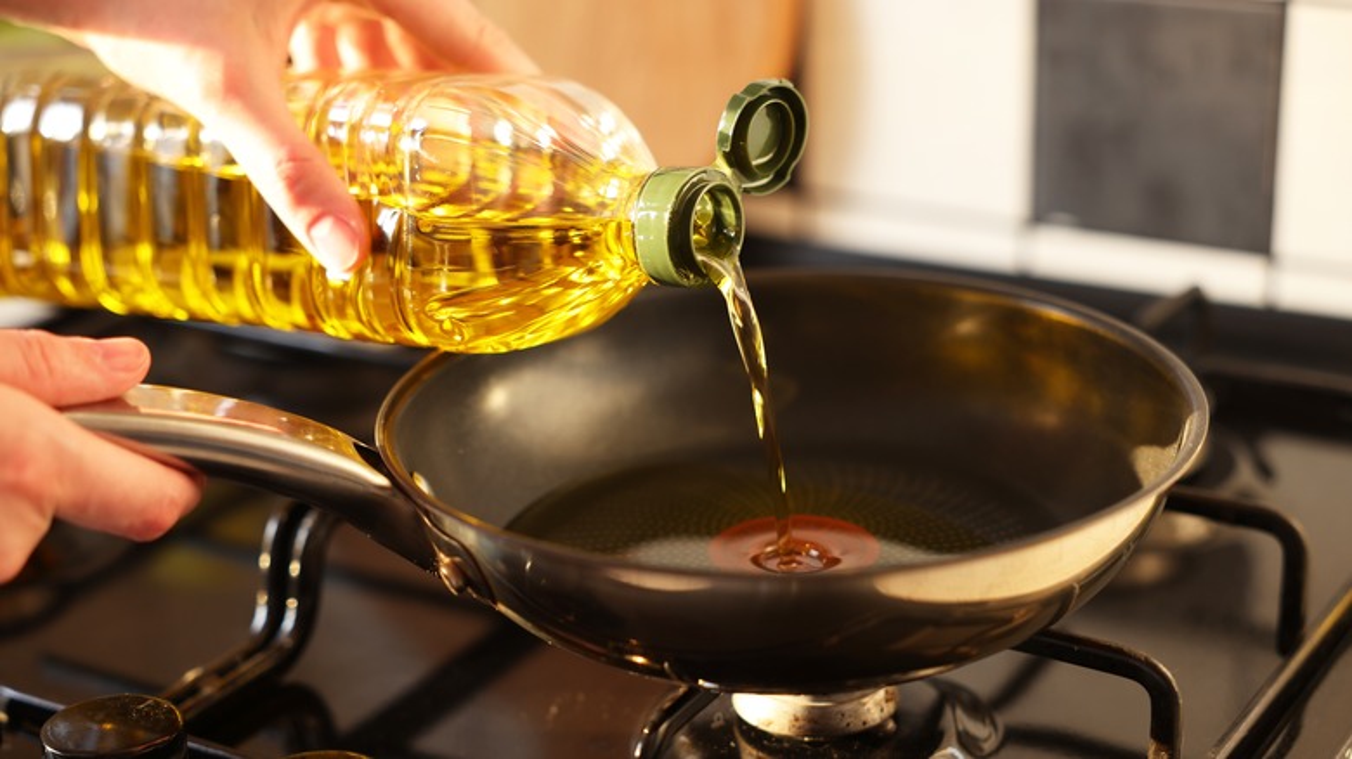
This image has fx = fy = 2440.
- Not the length, the width: how wide is the green bottle cap at column 718, row 189? Roughly is fine.
- 0.03 m.
- Please report the distance between the lens and the frying pan. Roughly is fine.
- 0.78 m.
- How wide must the gripper open to fit around the pan handle at column 266, row 458? Roughly is fine.
- 0.02 m.
- How far is the pan handle at column 266, row 458 away from the green bottle cap at column 718, row 189? Roughly is fine.
- 0.14 m.
